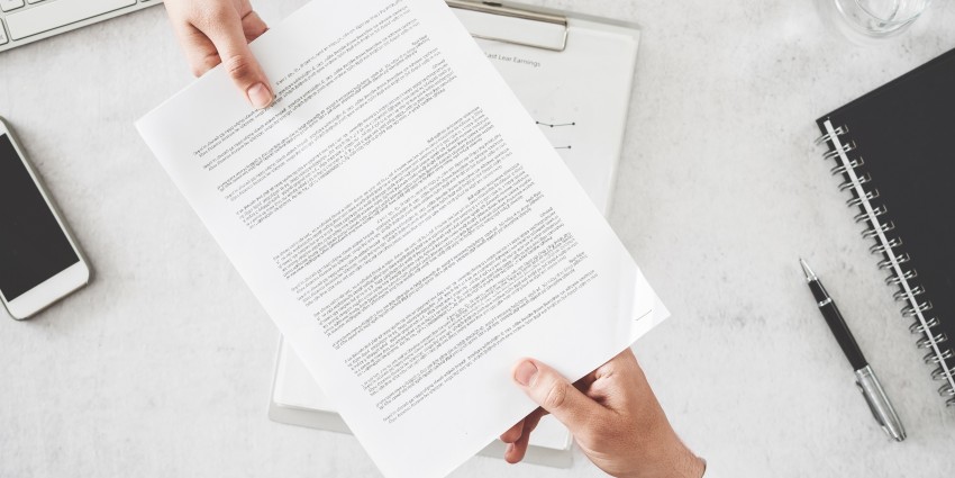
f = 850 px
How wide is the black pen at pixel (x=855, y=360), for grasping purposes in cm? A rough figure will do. 1
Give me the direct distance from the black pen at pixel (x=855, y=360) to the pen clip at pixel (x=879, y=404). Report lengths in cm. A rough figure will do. 3
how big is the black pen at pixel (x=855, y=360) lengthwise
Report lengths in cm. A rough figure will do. 14
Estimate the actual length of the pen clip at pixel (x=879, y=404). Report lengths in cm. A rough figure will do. 5
